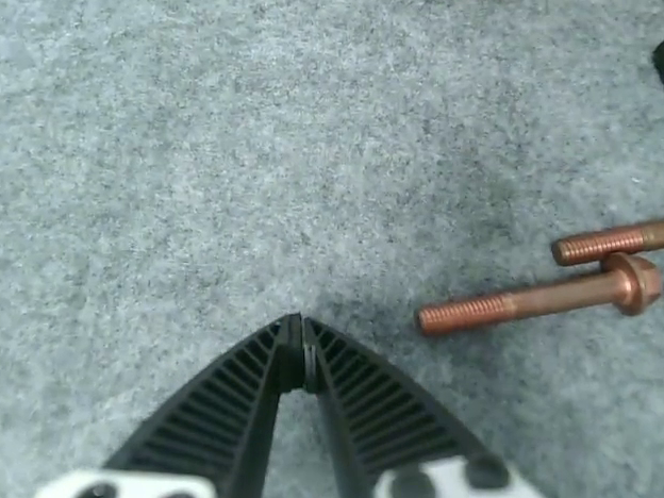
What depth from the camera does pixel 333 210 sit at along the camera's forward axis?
17.1cm

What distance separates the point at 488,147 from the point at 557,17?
0.071 metres

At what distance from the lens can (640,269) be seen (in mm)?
148

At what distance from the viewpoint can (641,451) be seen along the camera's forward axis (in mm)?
147

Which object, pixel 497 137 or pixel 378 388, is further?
pixel 497 137

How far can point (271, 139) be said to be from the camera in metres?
0.179

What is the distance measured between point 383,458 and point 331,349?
0.040 m

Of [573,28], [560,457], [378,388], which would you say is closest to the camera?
[378,388]

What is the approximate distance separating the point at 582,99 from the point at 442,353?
11.5 cm

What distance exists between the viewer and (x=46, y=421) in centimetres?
14.7

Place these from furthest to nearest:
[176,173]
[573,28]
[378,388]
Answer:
[573,28] → [176,173] → [378,388]

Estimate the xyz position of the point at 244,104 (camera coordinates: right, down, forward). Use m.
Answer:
(-0.034, -0.055, 0.184)

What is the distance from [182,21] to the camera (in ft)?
0.644

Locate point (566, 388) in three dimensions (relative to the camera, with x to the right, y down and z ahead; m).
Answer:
(0.074, 0.044, 0.153)

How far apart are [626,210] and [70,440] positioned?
199 millimetres

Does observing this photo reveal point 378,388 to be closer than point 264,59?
Yes

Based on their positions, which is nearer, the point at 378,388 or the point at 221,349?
the point at 378,388

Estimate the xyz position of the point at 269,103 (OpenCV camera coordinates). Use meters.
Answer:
(-0.024, -0.056, 0.185)

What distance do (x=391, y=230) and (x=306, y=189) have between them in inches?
1.32

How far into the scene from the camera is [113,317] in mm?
158

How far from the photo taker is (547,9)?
202mm

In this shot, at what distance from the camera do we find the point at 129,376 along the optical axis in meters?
0.152

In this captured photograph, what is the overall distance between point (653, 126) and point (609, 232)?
0.055 m
